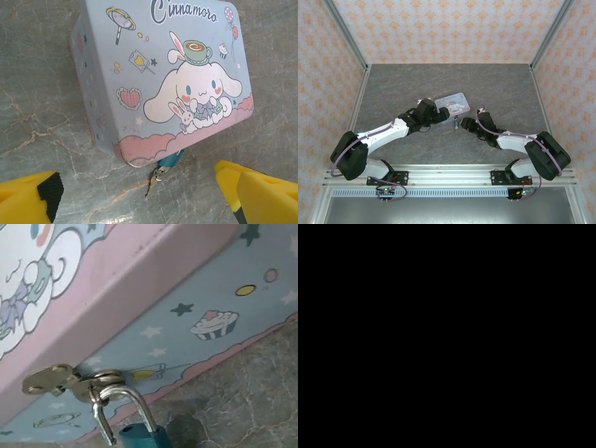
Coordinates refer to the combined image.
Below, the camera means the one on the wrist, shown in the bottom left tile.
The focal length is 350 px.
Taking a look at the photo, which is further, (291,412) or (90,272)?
(291,412)

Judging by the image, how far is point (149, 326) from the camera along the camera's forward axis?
0.109 m

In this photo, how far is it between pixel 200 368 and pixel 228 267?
63 millimetres

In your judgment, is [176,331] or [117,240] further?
[176,331]

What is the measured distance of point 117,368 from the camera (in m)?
0.129

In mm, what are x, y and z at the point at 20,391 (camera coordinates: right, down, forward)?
(-44, 19, 124)

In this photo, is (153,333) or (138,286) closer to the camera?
(138,286)

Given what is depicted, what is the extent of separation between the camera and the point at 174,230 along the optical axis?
0.079 meters

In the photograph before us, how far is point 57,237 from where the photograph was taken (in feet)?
0.367

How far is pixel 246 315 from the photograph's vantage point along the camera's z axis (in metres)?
0.117

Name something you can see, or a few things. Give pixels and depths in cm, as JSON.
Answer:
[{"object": "tin box", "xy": [123, 262], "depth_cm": 8.6}, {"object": "metal latch", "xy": [55, 379], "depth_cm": 12.0}]

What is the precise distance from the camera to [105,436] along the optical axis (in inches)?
5.30

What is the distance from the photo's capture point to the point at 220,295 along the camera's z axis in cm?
10.4

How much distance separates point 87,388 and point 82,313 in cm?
4.3

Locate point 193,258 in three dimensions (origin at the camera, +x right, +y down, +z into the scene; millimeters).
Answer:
(11, -19, 87)

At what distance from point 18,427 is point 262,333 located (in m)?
0.109

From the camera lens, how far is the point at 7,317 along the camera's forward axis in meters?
0.128

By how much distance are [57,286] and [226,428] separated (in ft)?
0.276
